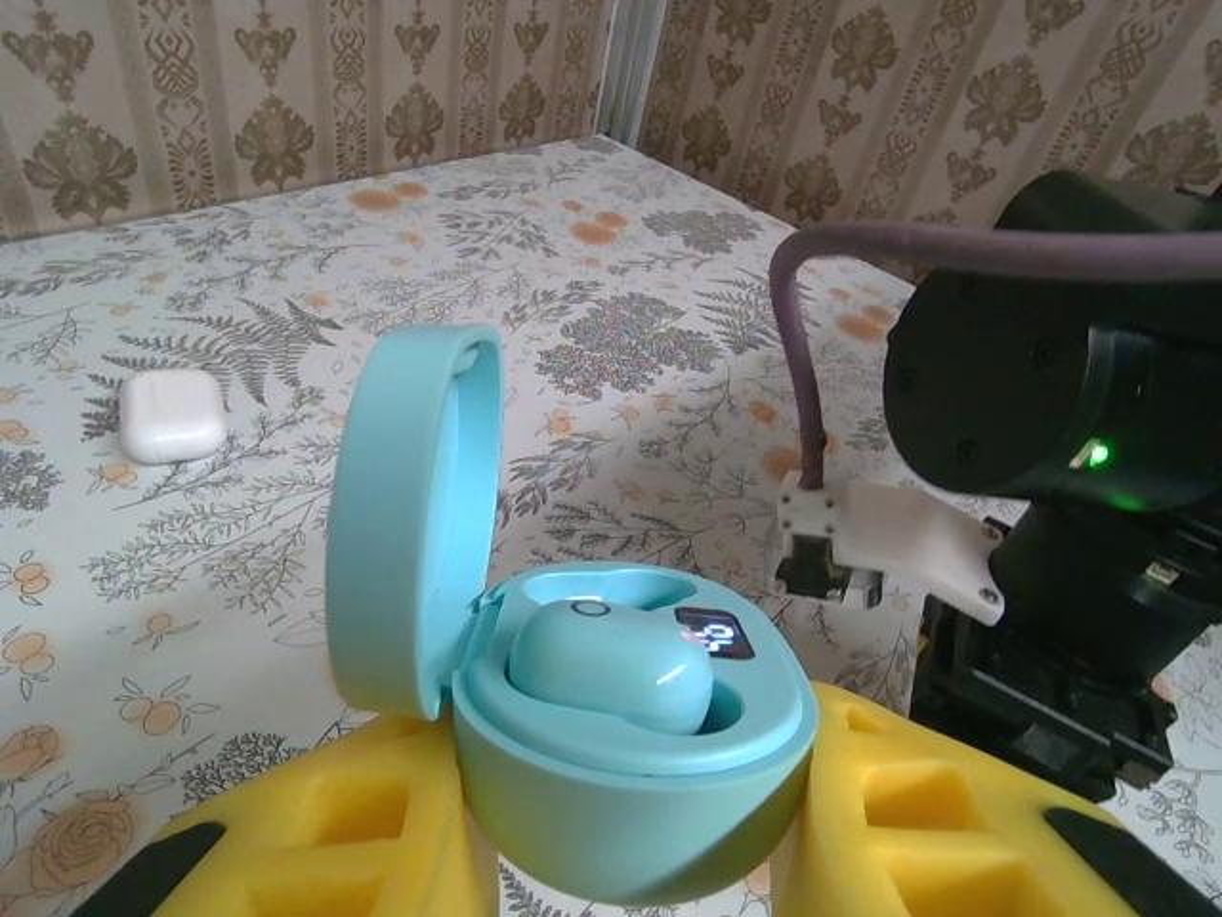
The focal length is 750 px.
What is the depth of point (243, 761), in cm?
25.8
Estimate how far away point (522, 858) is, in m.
0.070
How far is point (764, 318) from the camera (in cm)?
58.8
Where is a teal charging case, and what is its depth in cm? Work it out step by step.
Location: (617, 810)
Edge pixels: (344, 435), (754, 865)
Size in pixels = √((754 − 344)² + (865 − 435)²) = 594 px
Real size ≈ 5.4 cm
Distance = focal length × real size / size in pixels = 750 × 5.4 / 594 = 6.8 cm
